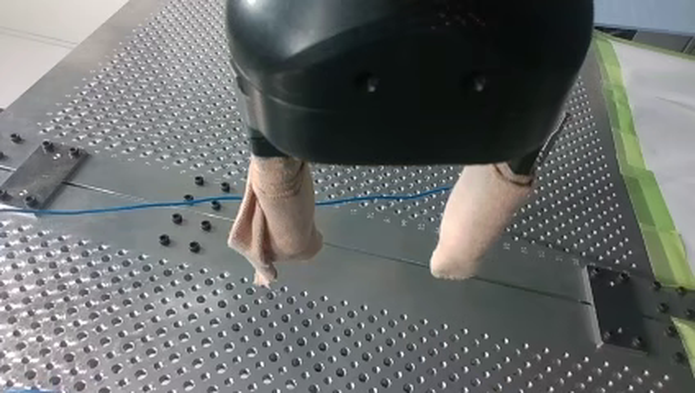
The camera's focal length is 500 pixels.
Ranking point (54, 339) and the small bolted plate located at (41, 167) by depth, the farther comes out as the small bolted plate located at (41, 167).
